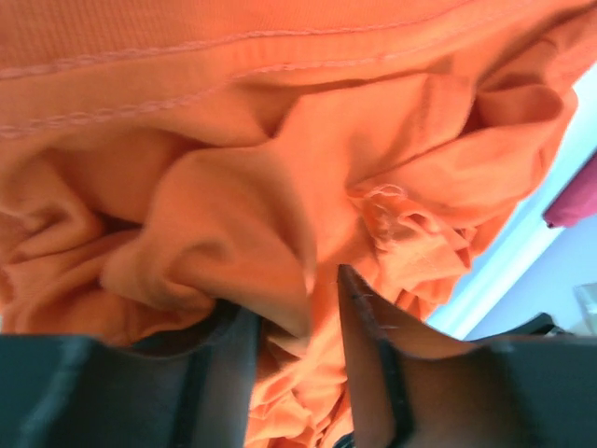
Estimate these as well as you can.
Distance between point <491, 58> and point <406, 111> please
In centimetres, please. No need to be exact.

It comes to 6 cm.

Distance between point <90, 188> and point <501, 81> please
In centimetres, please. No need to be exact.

It comes to 17 cm.

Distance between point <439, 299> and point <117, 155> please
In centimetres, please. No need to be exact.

It comes to 24 cm.

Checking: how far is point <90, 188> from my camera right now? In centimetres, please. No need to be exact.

It's about 8 cm away.

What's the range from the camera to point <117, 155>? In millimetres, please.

I'd say 82 mm.

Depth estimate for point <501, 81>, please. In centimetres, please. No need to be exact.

Somewhere near 16 cm.

